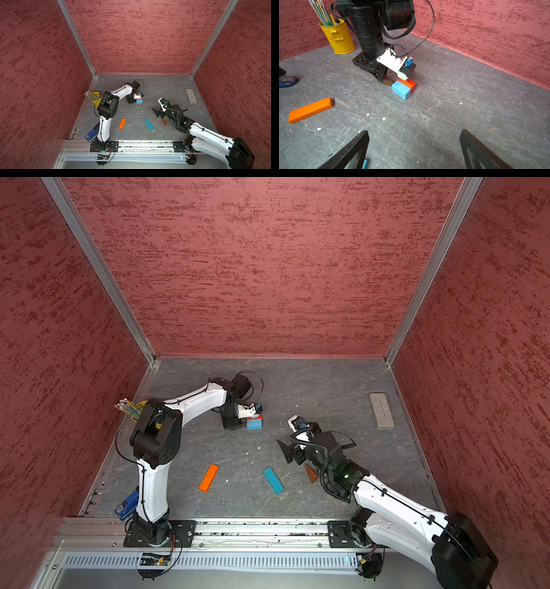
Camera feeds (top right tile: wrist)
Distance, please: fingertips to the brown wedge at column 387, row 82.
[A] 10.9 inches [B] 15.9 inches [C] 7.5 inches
A

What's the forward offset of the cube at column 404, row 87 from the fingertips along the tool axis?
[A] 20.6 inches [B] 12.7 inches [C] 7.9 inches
C

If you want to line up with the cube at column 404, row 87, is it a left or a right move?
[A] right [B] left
B

